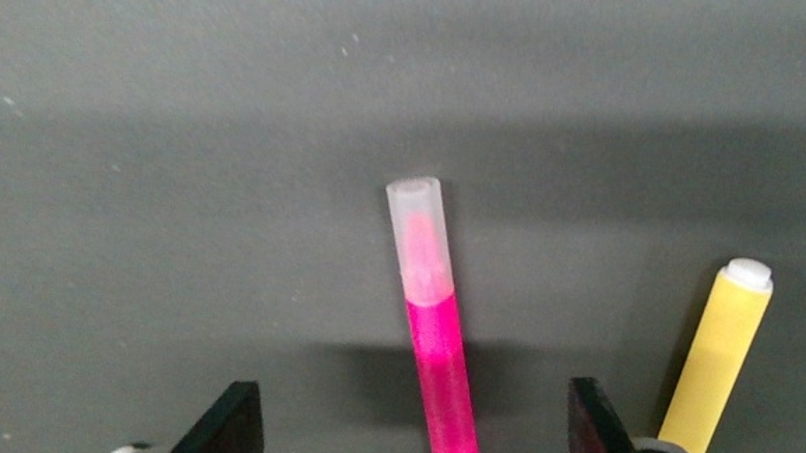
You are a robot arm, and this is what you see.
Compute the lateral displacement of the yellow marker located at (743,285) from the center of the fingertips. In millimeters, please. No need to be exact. right 98
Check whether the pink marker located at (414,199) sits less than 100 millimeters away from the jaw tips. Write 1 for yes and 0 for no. 1
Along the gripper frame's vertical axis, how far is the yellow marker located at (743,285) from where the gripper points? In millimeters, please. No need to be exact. up 40
